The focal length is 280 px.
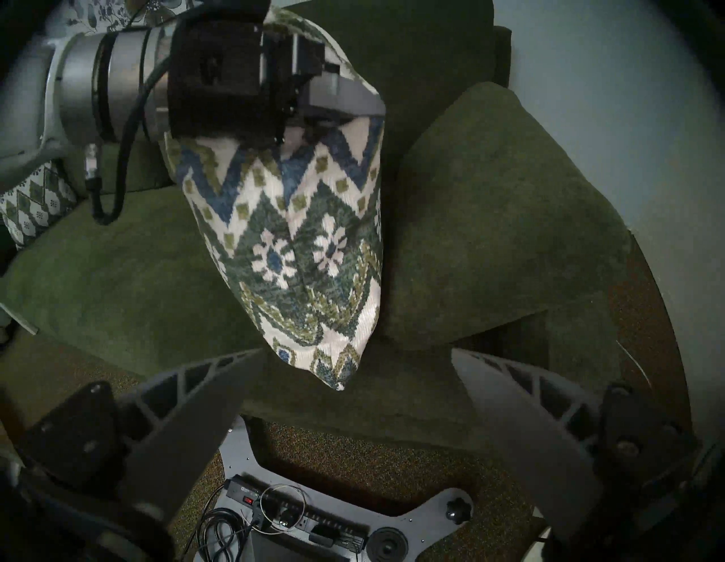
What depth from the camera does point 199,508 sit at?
0.707 m

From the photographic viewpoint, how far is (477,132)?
35.9 cm

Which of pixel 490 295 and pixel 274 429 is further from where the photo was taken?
pixel 274 429

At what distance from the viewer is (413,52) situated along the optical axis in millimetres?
531

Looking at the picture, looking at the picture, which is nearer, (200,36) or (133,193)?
(200,36)

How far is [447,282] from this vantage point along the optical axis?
288 millimetres

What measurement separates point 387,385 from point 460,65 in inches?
25.71

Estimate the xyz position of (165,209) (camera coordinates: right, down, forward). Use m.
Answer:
(-0.571, -0.207, 0.757)

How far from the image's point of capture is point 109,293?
566 millimetres

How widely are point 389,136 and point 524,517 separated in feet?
3.499

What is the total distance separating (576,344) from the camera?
0.900 feet

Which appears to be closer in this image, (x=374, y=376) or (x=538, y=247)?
(x=538, y=247)

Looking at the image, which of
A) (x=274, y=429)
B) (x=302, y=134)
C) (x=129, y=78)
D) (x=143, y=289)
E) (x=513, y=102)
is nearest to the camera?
(x=129, y=78)

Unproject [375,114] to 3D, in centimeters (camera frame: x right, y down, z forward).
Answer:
(1.4, -13.3, 21.3)

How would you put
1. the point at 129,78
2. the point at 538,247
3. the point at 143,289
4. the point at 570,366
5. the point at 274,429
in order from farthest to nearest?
the point at 274,429, the point at 143,289, the point at 570,366, the point at 538,247, the point at 129,78

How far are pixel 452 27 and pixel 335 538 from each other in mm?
1151

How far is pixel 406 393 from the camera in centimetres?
37.6

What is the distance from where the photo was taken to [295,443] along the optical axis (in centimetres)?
81.4

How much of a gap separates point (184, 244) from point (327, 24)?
614mm

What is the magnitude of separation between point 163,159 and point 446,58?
92.3 centimetres

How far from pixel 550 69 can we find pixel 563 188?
0.938 m

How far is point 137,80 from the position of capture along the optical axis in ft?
0.388

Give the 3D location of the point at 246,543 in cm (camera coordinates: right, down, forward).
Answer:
(-26.9, 63.9, 53.7)
